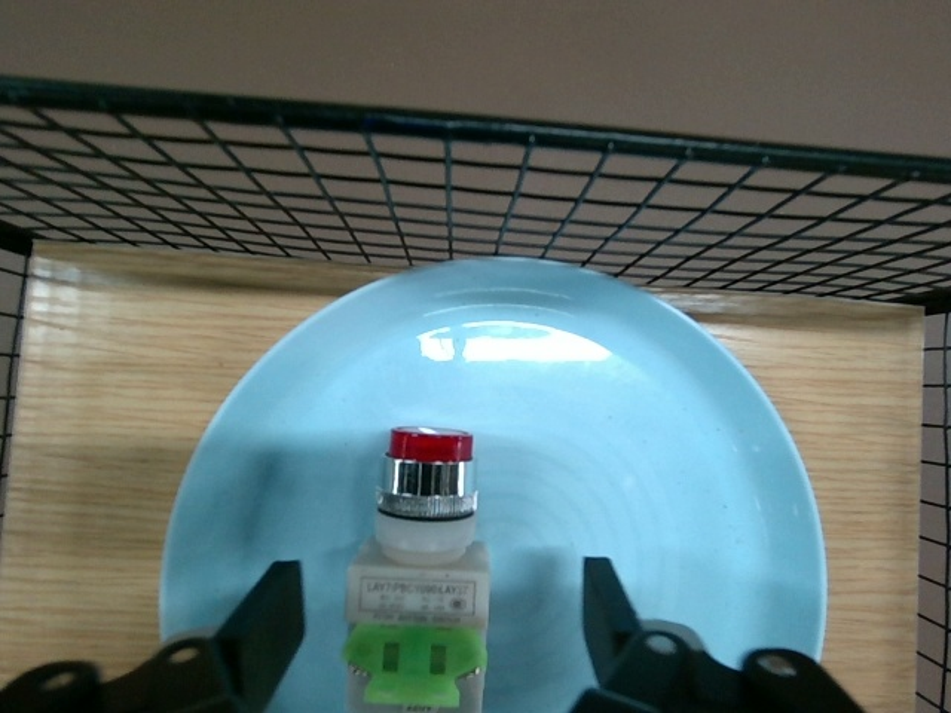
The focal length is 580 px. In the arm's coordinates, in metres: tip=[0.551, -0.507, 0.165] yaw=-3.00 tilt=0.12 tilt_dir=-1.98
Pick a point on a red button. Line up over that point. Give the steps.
Red button: pixel (424, 574)
Where the gripper would land: (443, 580)
Error right in the picture ≈ -0.005 m
Error up in the picture ≈ 0.008 m
Picture right, in the arm's axes = (cos(yaw), sin(yaw)) = (cos(-3.00), sin(-3.00)) = (-0.990, -0.141)
Picture up, in the arm's axes = (-sin(yaw), cos(yaw)) = (0.141, -0.990)
Move = error right × picture right + error up × picture up = -0.005 × (-0.990, -0.141) + 0.008 × (0.141, -0.990) = (0.006, -0.007) m
New position = tip + move = (0.551, -0.507) + (0.006, -0.007) = (0.557, -0.514) m
Distance to move = √(0.006² + (-0.007)²) = 0.009 m
Lined up already (within 0.02 m)? 0.009 < 0.02, so yes
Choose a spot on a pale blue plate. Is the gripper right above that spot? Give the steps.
Pale blue plate: pixel (669, 490)
Where the gripper would land: (443, 580)
Error right in the picture ≈ 0.071 m
Error up in the picture ≈ 0.021 m
Picture right, in the arm's axes = (cos(yaw), sin(yaw)) = (cos(-3.00), sin(-3.00)) = (-0.990, -0.141)
Picture up, in the arm's axes = (-sin(yaw), cos(yaw)) = (0.141, -0.990)
Move = error right × picture right + error up × picture up = 0.071 × (-0.990, -0.141) + 0.021 × (0.141, -0.990) = (-0.067, -0.031) m
New position = tip + move = (0.551, -0.507) + (-0.067, -0.031) = (0.484, -0.538) m
Distance to move = √((-0.067)² + (-0.031)²) = 0.074 m
Lined up (within 0.02 m)? 0.074 ≥ 0.02, so no
